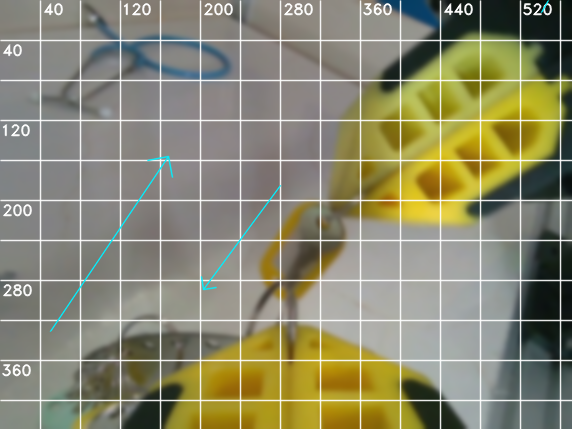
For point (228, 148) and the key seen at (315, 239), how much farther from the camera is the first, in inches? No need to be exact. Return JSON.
{"result_in": 12}
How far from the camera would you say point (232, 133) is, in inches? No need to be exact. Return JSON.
{"result_in": 17}
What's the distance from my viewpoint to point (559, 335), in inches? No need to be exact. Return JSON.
{"result_in": 13}
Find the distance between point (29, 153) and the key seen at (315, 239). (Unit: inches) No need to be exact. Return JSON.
{"result_in": 13}
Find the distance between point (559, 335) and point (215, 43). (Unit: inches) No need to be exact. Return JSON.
{"result_in": 26}
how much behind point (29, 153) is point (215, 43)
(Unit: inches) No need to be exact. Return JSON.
{"result_in": 12}
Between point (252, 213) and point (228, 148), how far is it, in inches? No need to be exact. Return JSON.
{"result_in": 4}
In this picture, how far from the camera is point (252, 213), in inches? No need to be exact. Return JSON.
{"result_in": 14}
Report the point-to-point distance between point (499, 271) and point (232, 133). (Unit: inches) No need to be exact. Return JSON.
{"result_in": 14}
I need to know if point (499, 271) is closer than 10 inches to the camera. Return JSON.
{"result": false}
